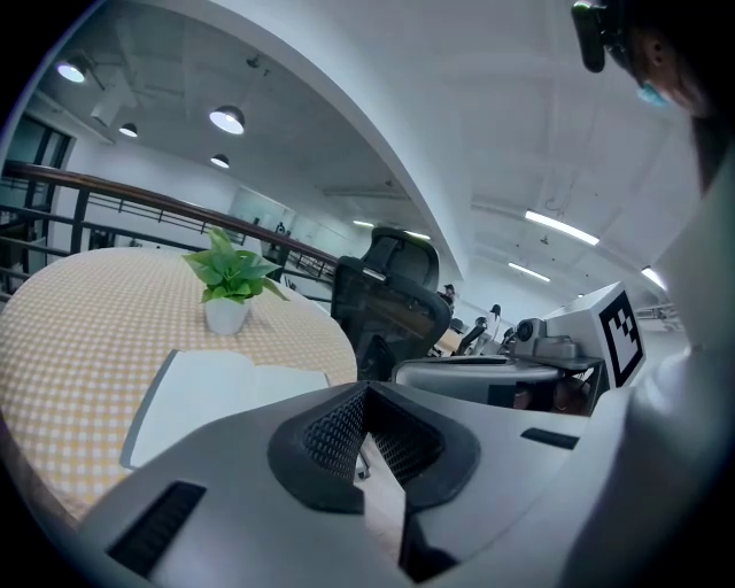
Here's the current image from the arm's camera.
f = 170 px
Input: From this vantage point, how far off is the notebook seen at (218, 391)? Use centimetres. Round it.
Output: Around 20 centimetres
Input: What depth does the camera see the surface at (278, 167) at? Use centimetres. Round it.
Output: Around 385 centimetres
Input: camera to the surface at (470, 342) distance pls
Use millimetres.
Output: Around 2378 millimetres
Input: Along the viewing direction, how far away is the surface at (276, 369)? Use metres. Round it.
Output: Around 0.29 metres
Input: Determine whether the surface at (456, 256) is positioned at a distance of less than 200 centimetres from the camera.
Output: No
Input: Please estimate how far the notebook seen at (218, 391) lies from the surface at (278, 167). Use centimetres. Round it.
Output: Around 567 centimetres
